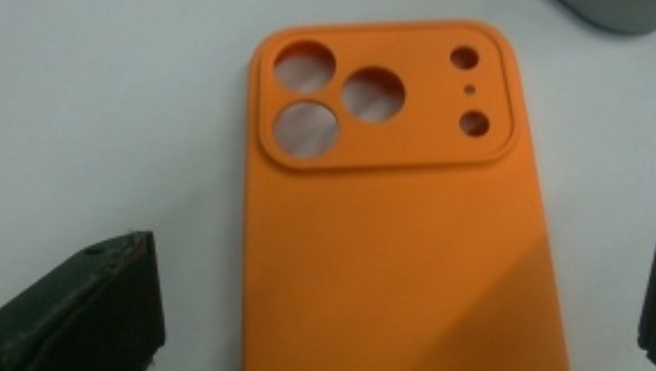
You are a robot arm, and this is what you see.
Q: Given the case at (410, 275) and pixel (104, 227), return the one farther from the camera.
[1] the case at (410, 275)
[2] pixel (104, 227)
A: 2
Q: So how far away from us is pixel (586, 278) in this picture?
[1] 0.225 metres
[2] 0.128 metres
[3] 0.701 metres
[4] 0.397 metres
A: 2
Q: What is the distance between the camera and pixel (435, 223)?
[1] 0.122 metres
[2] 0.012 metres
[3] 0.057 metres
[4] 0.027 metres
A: 1
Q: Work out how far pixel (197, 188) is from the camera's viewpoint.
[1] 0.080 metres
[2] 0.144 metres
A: 2
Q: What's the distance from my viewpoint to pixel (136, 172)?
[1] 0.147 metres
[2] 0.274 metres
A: 1
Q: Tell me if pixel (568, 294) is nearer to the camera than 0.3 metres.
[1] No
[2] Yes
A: 2
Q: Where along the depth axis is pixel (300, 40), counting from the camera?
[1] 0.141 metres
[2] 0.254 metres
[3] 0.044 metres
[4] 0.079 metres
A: 1
